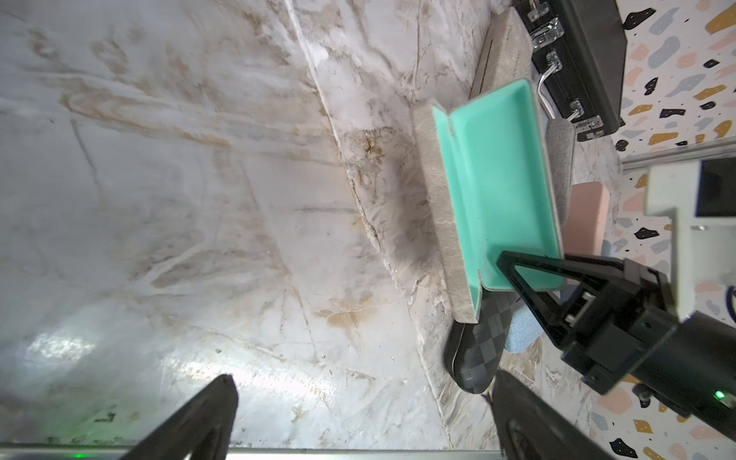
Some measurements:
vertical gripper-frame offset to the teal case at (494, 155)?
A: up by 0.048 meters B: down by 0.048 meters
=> A
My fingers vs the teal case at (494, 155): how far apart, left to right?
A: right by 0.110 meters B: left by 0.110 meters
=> A
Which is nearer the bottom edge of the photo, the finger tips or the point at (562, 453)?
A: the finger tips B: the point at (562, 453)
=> B
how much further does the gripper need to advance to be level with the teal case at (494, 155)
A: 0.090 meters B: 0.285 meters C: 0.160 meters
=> C
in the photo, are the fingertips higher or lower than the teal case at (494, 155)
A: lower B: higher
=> A
